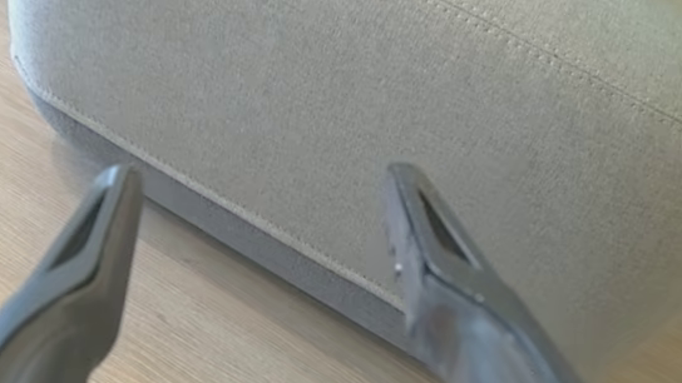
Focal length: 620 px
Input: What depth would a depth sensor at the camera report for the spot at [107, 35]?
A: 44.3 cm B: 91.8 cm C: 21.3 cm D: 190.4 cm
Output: A: 44.3 cm
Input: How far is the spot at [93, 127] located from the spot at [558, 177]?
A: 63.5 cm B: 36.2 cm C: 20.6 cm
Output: B: 36.2 cm
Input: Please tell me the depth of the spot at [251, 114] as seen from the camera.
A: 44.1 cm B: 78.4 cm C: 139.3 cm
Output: A: 44.1 cm
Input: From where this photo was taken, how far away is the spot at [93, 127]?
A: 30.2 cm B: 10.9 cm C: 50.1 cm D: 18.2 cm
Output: C: 50.1 cm
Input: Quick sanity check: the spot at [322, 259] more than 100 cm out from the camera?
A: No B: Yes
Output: A: No
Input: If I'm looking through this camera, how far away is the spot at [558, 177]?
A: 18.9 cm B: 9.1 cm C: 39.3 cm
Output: C: 39.3 cm
